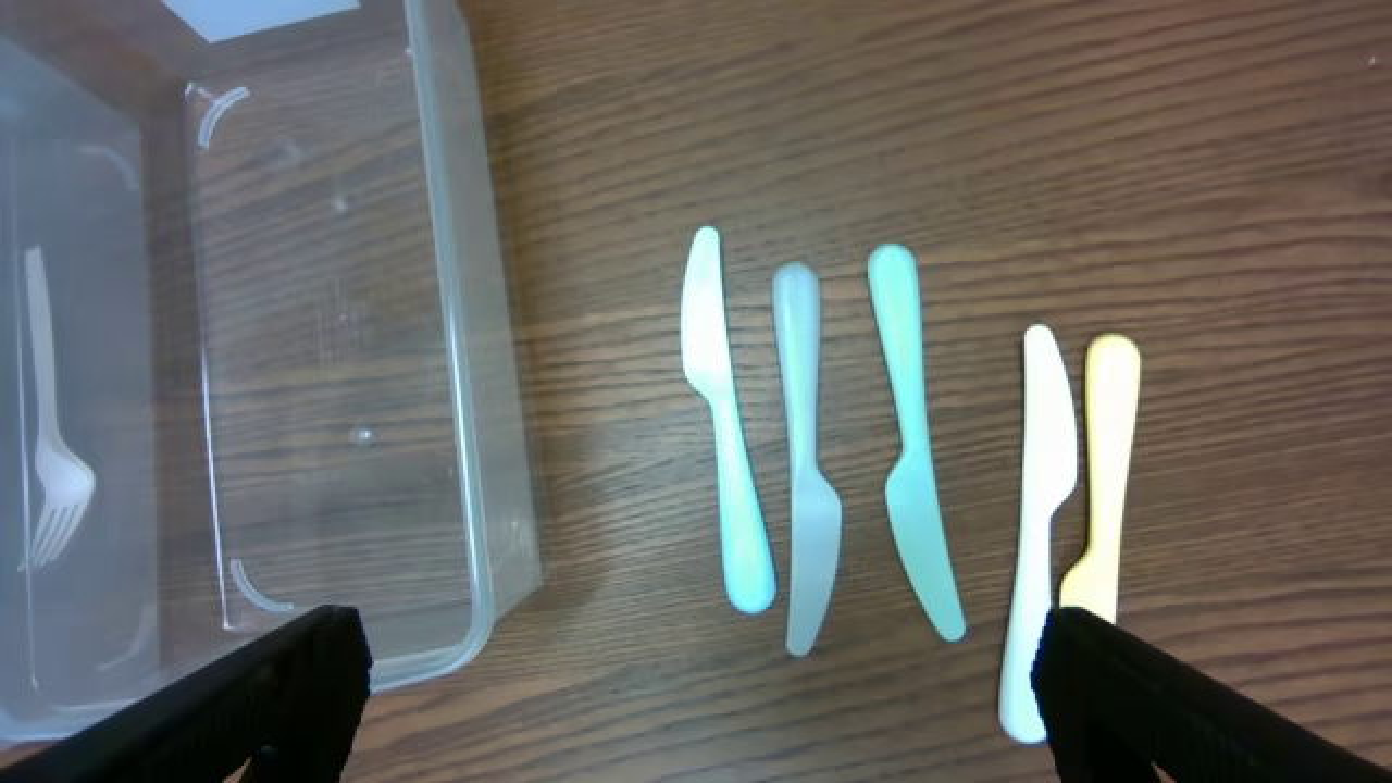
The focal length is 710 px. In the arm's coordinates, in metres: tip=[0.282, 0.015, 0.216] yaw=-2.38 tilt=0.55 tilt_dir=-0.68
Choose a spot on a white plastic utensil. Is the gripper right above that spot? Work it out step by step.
White plastic utensil: at (747, 555)
Spot straight below the gripper: (730, 523)
Gap right in the image ≈ 0.007 m
Gap up in the image ≈ -0.014 m
Image right, in the arm's axes = (cos(yaw), sin(yaw)) = (cos(-2.38), sin(-2.38)) = (-0.724, -0.690)
Image up, in the arm's axes = (-sin(yaw), cos(yaw)) = (0.690, -0.724)
Move = gap right × image right + gap up × image up = 0.007 × (-0.724, -0.690) + (-0.014) × (0.690, -0.724) = (-0.015, 0.005) m
New position = tip + move = (0.282, 0.015) + (-0.015, 0.005) = (0.267, 0.020) m
Length of the move = √((-0.015)² + 0.005²) = 0.016 m
Lined up (within 0.02 m)? 0.016 < 0.02, so yes
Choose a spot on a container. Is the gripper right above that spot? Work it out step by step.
Container: at (249, 216)
Spot straight below the gripper: (730, 523)
Gap right in the image ≈ -0.251 m
Gap up in the image ≈ 0.152 m
Image right, in the arm's axes = (cos(yaw), sin(yaw)) = (cos(-2.38), sin(-2.38)) = (-0.724, -0.690)
Image up, in the arm's axes = (-sin(yaw), cos(yaw)) = (0.690, -0.724)
Move = gap right × image right + gap up × image up = -0.251 × (-0.724, -0.690) + 0.152 × (0.690, -0.724) = (0.287, 0.063) m
New position = tip + move = (0.282, 0.015) + (0.287, 0.063) = (0.569, 0.078) m
Length of the move = √(0.287² + 0.063²) = 0.294 m
Lined up (within 0.02 m)? 0.294 ≥ 0.02, so no
